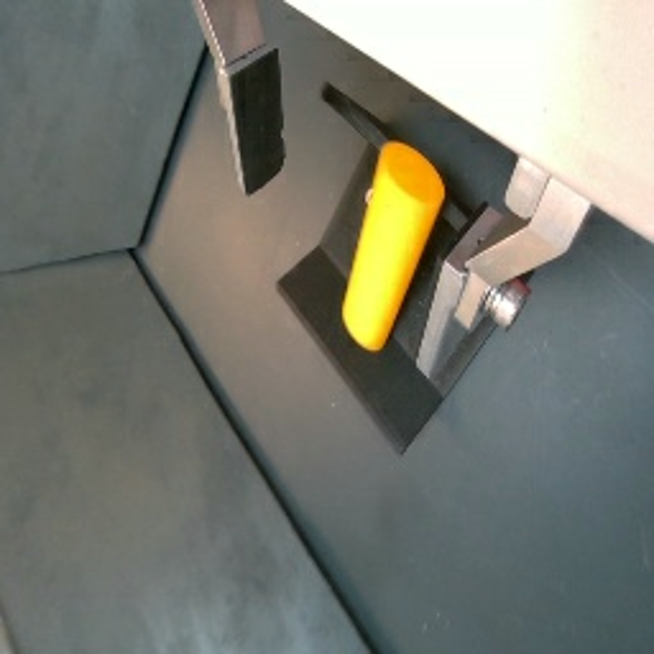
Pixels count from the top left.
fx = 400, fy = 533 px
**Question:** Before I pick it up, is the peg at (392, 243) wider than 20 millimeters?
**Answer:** Yes.

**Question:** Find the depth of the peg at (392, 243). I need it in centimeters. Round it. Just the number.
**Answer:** 20

